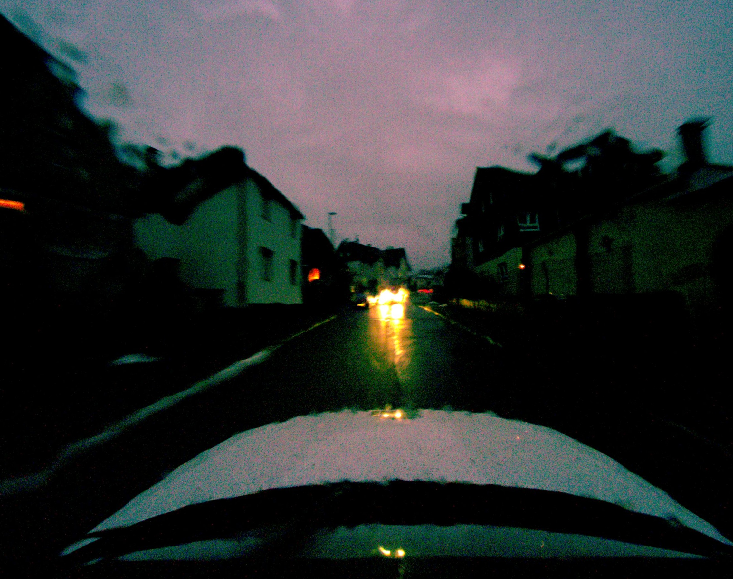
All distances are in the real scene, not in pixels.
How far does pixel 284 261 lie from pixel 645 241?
13853 mm

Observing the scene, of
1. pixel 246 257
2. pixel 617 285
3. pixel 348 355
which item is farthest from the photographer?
pixel 246 257

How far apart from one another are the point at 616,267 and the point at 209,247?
1445 centimetres

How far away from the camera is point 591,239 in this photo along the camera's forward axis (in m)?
10.5

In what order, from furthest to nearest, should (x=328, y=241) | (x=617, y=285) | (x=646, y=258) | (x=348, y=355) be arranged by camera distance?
(x=328, y=241) > (x=617, y=285) > (x=646, y=258) > (x=348, y=355)

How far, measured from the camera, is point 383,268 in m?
67.0

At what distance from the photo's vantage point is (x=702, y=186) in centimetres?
602

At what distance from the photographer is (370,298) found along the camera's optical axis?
2786 cm

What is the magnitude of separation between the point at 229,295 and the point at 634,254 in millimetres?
13531

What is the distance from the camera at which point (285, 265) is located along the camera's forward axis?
15.5 metres

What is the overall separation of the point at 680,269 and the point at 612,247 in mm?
3028

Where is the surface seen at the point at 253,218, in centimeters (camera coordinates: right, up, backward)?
(-430, 267, -1238)

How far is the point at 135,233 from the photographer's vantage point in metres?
11.9

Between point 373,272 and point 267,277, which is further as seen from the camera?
point 373,272

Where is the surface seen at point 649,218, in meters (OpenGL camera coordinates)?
(7.77, 1.94, -8.01)

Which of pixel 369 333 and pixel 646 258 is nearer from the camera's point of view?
pixel 646 258

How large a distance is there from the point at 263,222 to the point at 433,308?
15577mm

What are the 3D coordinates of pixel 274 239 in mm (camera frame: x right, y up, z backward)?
(-4077, 2179, -14327)

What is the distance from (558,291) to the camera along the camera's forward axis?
12.8 meters

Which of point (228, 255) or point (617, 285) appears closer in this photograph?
point (617, 285)

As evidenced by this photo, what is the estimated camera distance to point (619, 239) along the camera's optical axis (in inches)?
360

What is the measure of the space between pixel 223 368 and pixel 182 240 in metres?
9.14

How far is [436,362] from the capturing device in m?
6.53
